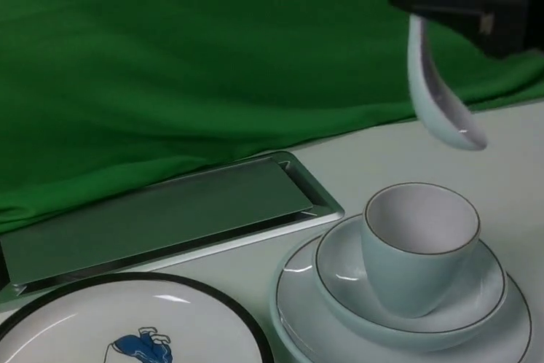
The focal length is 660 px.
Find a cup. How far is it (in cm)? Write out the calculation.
Location: (422, 227)
Edge pixels: (377, 296), (444, 187)
Size in the image = sqrt((444 - 377)**2 + (296 - 187)**2) = 128 px
Real size ~ 8.4 cm
Depth = focal length * real size / size in the image = 660 * 8.4 / 128 = 43.3 cm
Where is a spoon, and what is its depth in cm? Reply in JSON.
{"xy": [444, 115], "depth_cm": 27.8}
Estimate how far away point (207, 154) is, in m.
0.607
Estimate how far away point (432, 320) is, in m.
0.447
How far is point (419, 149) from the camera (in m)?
0.652
